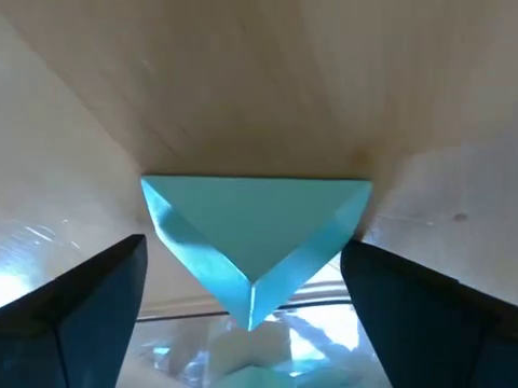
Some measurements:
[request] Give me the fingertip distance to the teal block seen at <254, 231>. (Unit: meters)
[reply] 0.027 meters
